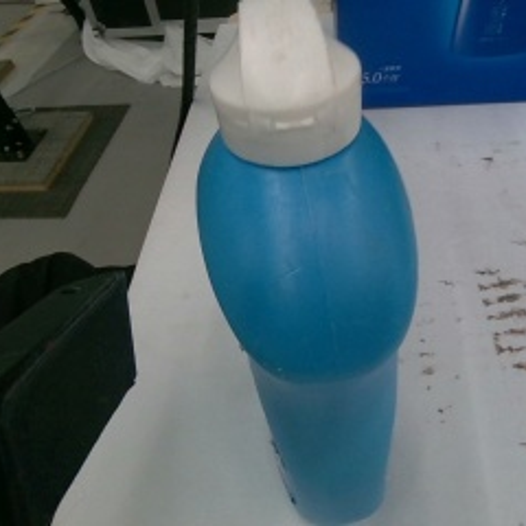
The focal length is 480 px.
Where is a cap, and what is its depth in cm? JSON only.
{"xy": [283, 82], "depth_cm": 9.1}
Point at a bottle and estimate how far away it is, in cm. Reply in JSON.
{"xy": [303, 215], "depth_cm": 9.9}
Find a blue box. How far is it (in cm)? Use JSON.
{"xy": [450, 51], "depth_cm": 38.6}
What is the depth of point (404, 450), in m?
0.229
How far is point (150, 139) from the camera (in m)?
1.600
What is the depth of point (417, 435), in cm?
23.4
